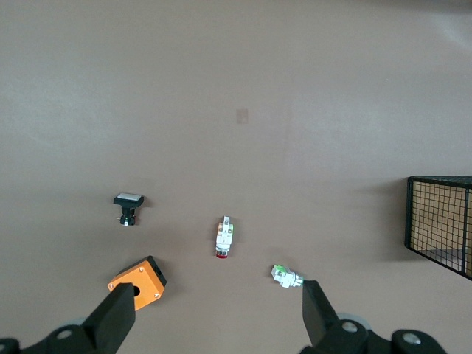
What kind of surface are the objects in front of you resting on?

They are resting on a plain, smooth, greyish-beige surface.

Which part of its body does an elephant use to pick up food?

An elephant uses its trunk to pick up food.

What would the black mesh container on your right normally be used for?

Holding or storing small items.

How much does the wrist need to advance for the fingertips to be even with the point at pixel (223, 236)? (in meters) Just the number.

0.394

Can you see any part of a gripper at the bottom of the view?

Yes, two dark fingers.

